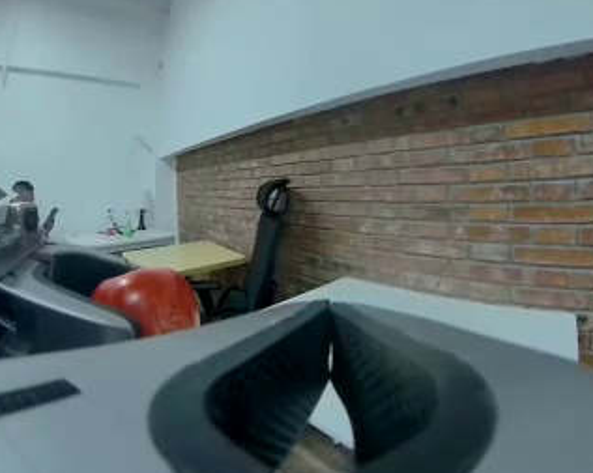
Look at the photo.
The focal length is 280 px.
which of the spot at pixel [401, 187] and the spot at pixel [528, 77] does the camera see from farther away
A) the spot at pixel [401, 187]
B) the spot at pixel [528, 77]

A

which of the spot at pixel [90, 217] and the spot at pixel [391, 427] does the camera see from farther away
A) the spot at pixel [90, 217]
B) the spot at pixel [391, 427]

A

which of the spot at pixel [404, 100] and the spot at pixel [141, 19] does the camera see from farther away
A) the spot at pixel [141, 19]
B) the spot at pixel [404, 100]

A

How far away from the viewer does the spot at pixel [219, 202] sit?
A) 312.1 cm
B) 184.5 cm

B

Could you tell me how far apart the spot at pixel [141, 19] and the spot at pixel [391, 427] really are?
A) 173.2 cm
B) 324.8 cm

B

